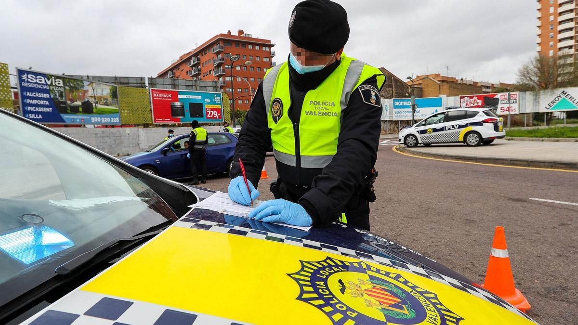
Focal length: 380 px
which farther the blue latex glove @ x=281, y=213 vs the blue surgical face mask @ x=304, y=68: the blue surgical face mask
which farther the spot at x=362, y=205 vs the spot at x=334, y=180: the spot at x=362, y=205
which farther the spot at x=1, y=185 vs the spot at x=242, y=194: the spot at x=242, y=194
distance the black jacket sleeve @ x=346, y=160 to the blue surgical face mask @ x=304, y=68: 14.4in
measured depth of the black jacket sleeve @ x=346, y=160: 47.1in
